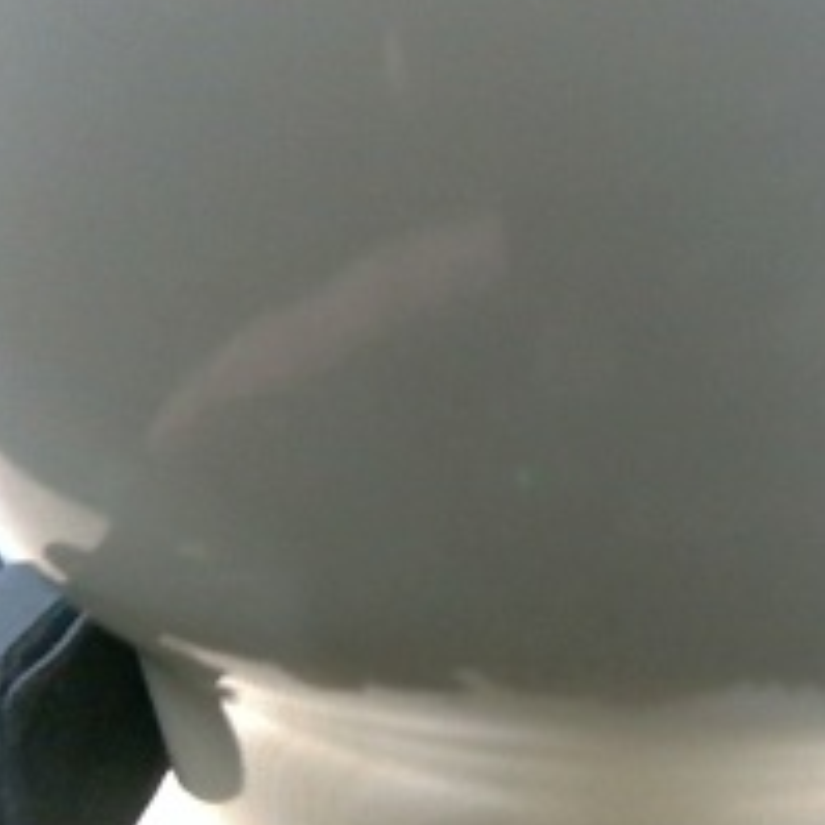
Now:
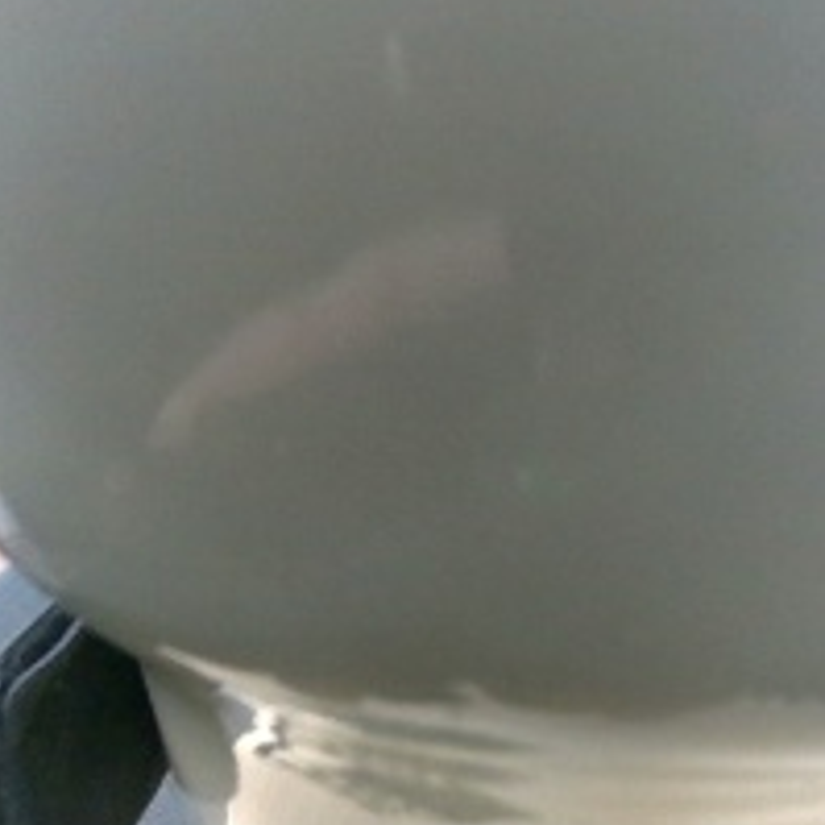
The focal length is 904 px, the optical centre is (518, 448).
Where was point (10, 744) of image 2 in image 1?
on the gripper
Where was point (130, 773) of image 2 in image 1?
on the gripper
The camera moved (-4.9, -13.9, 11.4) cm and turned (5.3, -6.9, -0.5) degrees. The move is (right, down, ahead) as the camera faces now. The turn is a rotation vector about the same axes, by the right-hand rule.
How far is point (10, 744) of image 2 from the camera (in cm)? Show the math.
In image 1: it moves with the camera, so can't triangulate
Estimated depth ≈ 6.6 cm
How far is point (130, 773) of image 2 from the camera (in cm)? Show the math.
In image 1: it moves with the camera, so can't triangulate
Estimated depth ≈ 8.2 cm
